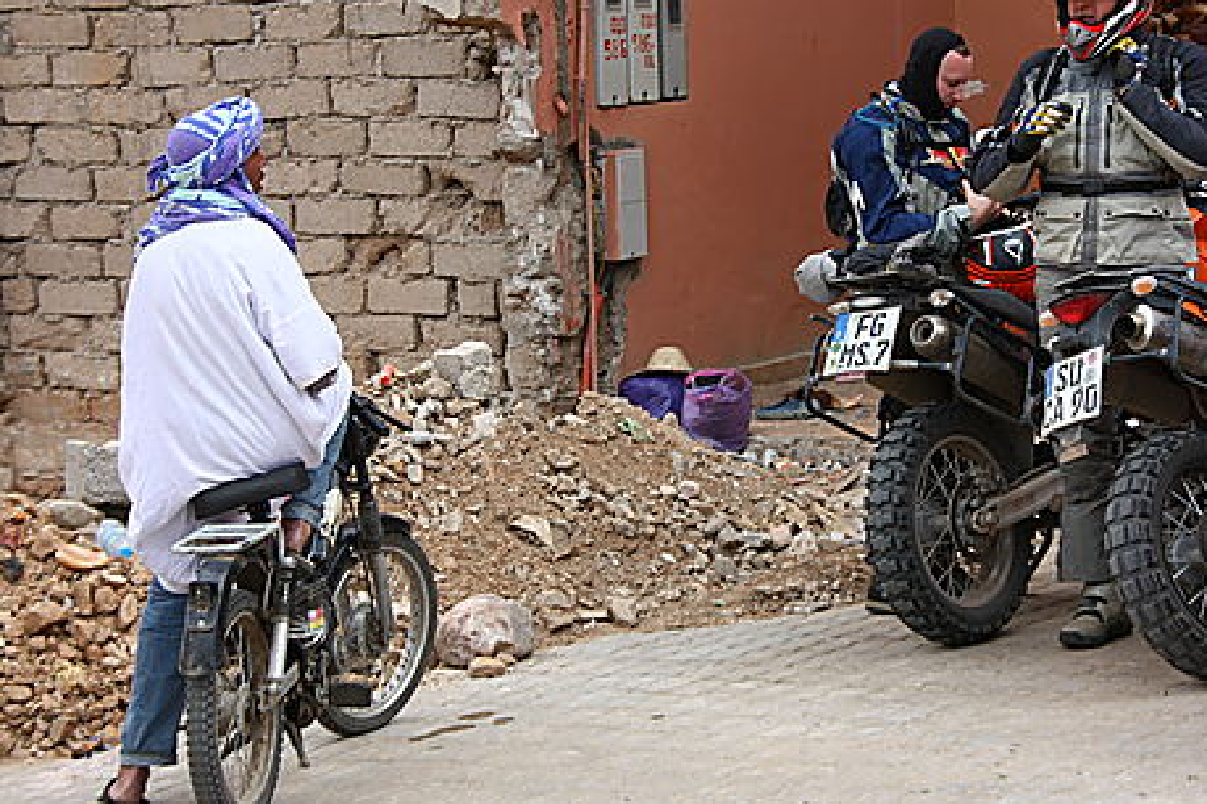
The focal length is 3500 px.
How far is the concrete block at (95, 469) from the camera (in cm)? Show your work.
Opposite edges: (94, 441), (94, 506)
Actual span ≈ 22.2 cm
Apparent span = 506 - 441 = 65 px
Depth = focal length * actual span / apparent span = 3500 * 22.2 / 65 = 1195.4 cm
